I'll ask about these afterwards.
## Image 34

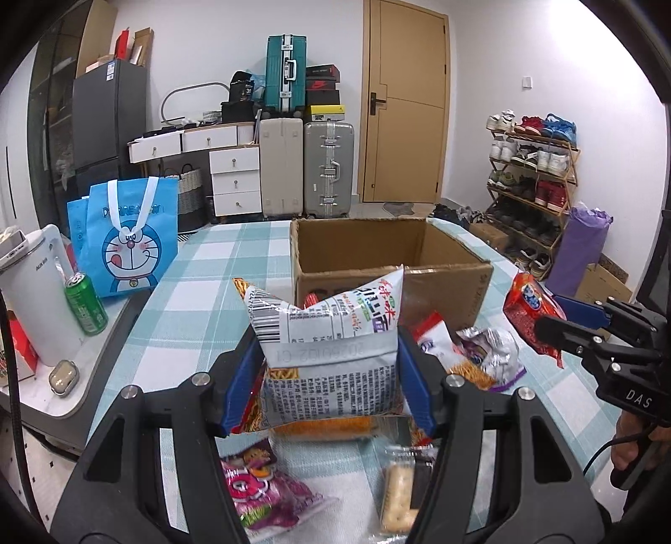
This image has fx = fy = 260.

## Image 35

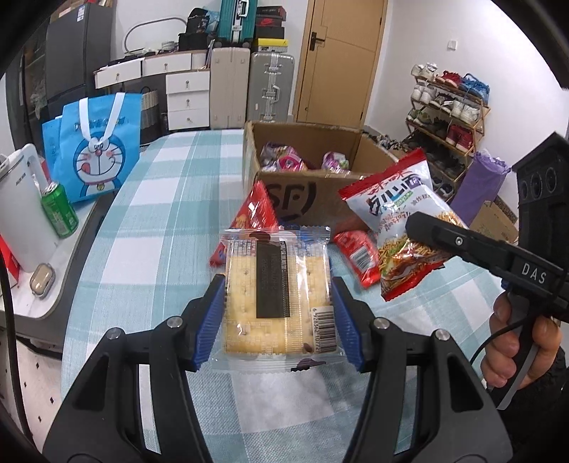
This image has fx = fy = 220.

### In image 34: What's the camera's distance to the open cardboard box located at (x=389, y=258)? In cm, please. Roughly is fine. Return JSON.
{"answer_cm": 38}

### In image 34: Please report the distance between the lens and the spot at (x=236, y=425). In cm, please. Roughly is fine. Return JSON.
{"answer_cm": 7}

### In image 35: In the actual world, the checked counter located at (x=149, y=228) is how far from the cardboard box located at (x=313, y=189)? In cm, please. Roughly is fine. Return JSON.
{"answer_cm": 22}

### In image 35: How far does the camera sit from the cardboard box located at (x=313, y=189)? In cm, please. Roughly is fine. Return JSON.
{"answer_cm": 21}

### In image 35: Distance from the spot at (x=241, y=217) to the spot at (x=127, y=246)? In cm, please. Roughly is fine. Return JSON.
{"answer_cm": 17}

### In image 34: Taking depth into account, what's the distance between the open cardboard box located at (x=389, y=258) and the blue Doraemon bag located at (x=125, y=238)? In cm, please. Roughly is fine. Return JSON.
{"answer_cm": 52}

